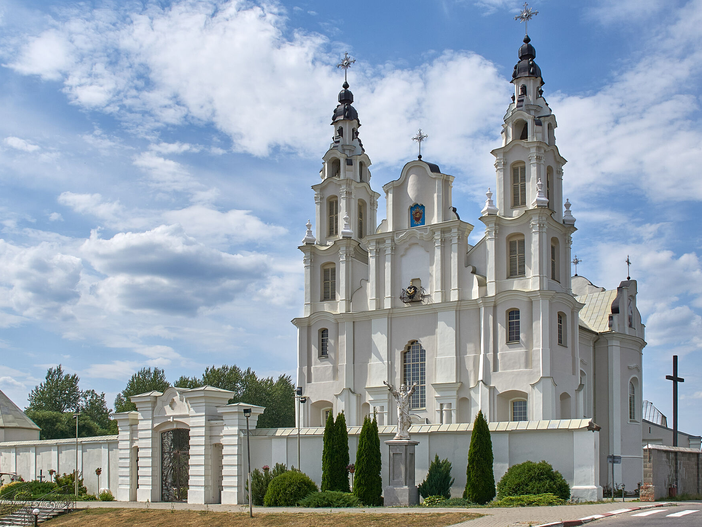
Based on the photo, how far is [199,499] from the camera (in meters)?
31.1

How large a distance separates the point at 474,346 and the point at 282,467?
12670 millimetres

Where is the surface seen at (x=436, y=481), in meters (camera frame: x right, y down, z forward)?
(3.02, 7.68, 28.11)

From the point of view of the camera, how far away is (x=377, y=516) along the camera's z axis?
75.3 feet

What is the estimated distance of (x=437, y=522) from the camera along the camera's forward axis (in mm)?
21252

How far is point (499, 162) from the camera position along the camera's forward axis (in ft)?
134

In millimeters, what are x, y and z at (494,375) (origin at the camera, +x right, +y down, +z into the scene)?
(6770, 5274, 37588)

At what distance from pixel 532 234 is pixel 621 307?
10433 mm

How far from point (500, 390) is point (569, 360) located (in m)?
3.96

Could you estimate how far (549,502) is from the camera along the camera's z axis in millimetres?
24926

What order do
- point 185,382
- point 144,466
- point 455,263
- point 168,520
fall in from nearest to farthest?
1. point 168,520
2. point 144,466
3. point 455,263
4. point 185,382

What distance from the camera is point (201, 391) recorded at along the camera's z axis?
31.7 m

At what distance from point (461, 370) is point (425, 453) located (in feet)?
32.7

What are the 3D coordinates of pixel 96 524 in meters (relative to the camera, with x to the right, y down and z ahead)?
(-9.10, 9.31, 28.31)

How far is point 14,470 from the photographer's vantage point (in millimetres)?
42509

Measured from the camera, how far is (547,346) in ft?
119

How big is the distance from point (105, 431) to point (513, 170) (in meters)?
51.1

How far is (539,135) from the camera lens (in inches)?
1613

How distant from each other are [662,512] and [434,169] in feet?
77.7

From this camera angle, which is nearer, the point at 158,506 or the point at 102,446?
the point at 158,506

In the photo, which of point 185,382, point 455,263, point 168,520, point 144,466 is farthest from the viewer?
point 185,382
